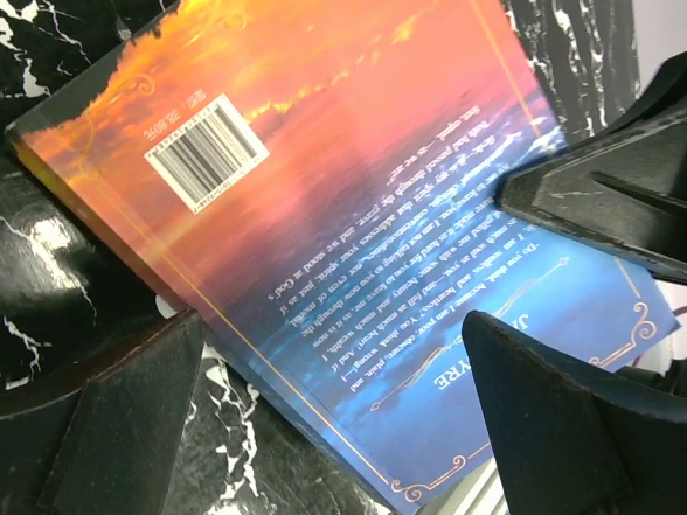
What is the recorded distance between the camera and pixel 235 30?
0.456 feet

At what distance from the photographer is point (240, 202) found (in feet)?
0.498

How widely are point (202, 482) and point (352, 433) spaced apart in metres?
0.068

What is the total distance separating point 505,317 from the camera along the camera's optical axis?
183mm

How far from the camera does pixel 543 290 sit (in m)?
0.183

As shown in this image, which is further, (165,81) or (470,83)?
(470,83)

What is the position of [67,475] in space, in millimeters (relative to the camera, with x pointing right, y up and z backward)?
(-45, -35, -72)

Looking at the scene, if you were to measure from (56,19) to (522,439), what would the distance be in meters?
0.187

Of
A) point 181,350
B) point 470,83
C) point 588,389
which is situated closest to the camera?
point 588,389

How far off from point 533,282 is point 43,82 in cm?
18.9

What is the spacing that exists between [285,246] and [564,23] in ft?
1.197

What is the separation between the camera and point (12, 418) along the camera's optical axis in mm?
62

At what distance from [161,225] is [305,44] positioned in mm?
74

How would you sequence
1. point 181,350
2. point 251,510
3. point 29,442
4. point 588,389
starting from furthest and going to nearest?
point 251,510, point 181,350, point 588,389, point 29,442

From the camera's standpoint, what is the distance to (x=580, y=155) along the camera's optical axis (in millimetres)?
170

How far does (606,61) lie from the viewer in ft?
1.483

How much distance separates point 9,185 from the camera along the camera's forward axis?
0.142 metres

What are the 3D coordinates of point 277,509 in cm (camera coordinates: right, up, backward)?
(-3.2, -12.2, -21.6)

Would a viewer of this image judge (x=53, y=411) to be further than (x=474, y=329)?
No

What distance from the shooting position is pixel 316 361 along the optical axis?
172mm

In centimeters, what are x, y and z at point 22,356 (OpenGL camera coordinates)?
(-10.5, -3.2, -14.6)

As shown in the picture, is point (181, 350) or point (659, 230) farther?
point (659, 230)

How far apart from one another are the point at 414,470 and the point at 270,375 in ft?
0.254
